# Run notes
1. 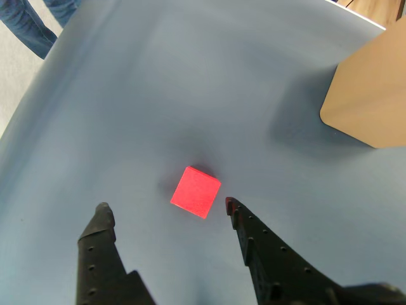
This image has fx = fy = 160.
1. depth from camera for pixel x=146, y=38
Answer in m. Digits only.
0.191
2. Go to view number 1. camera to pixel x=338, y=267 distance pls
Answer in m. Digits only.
0.178
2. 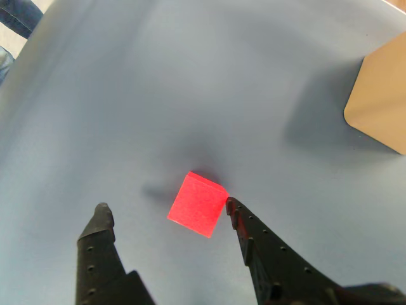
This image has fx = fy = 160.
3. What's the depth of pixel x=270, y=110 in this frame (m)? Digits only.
0.159
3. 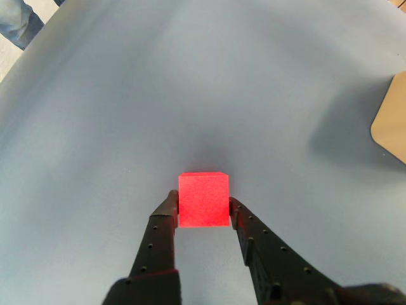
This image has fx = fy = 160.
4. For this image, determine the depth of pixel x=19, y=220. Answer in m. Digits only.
0.149
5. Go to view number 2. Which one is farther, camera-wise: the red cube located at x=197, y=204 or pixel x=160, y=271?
pixel x=160, y=271
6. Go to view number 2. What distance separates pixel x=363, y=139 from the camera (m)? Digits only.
0.161
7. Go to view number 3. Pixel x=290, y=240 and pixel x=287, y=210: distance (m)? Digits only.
0.030
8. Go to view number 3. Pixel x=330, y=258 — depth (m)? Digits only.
0.160
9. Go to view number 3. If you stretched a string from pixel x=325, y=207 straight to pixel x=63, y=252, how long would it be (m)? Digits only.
0.267
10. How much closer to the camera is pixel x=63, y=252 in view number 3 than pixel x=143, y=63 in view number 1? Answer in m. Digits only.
0.039
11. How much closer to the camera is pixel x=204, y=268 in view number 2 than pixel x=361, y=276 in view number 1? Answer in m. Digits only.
0.025
